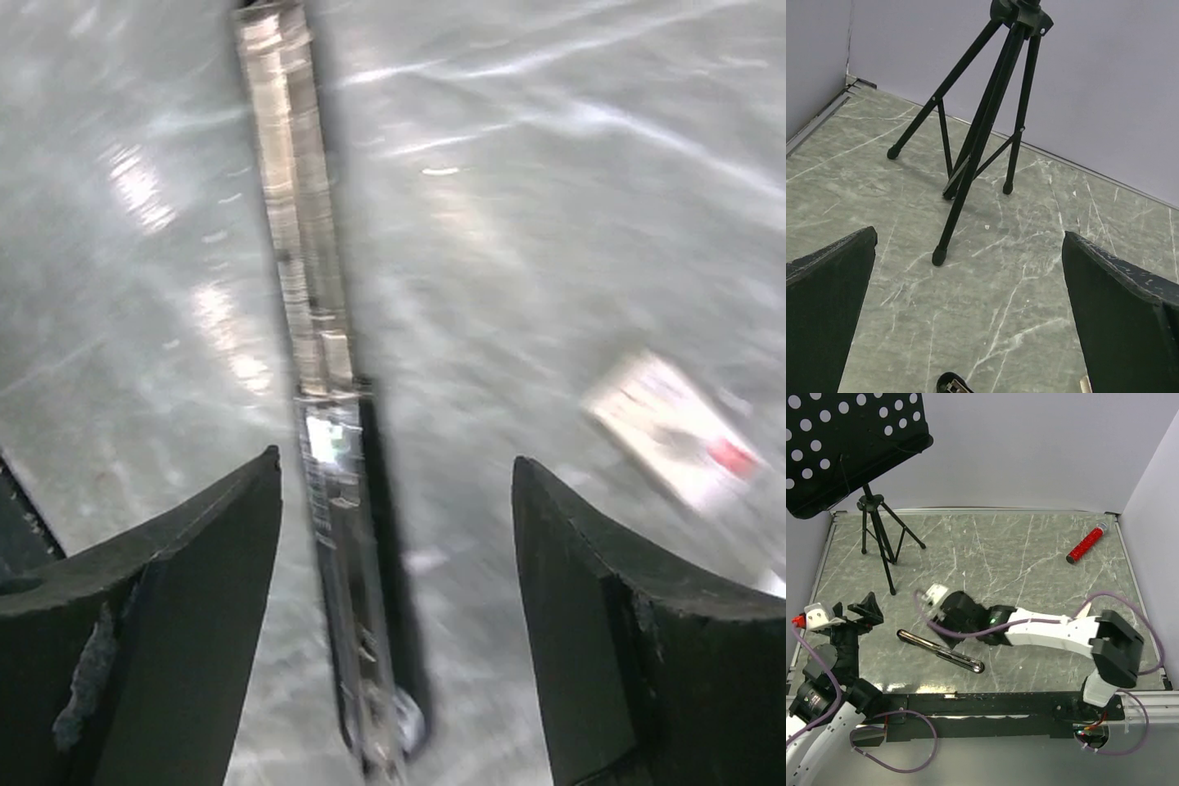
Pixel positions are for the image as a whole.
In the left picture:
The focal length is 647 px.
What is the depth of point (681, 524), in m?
0.25
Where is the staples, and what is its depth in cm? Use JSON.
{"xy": [672, 433], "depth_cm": 23.1}
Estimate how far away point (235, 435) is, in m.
0.25
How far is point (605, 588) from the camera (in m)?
0.07
